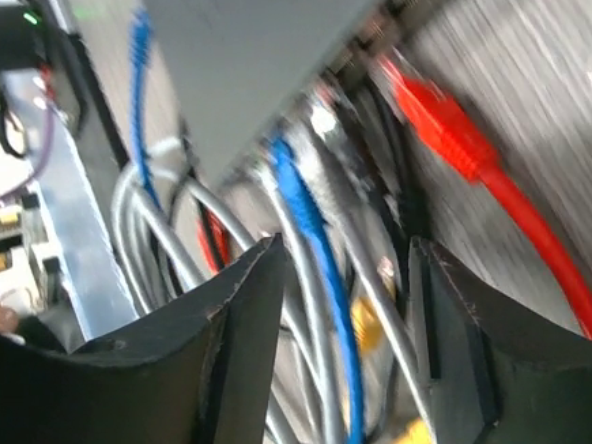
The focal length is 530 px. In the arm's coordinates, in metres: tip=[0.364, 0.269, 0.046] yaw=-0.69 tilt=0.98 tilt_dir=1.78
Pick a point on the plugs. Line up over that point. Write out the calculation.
Plugs: at (444, 127)
Spot straight below the gripper: (387, 237)
Error right in the image ≈ 0.018 m
Error up in the image ≈ 0.035 m
Image right, in the arm's axes = (cos(yaw), sin(yaw)) = (cos(-0.69), sin(-0.69)) = (0.771, -0.637)
Image up, in the arm's axes = (-sin(yaw), cos(yaw)) = (0.637, 0.771)
Move = error right × image right + error up × image up = 0.018 × (0.771, -0.637) + 0.035 × (0.637, 0.771) = (0.036, 0.016) m
Goal = tip + move = (0.364, 0.269) + (0.036, 0.016) = (0.400, 0.285) m
Length of the move = √(0.036² + 0.016²) = 0.039 m
Lined up before moving (within 0.02 m)? 0.039 ≥ 0.02, so no
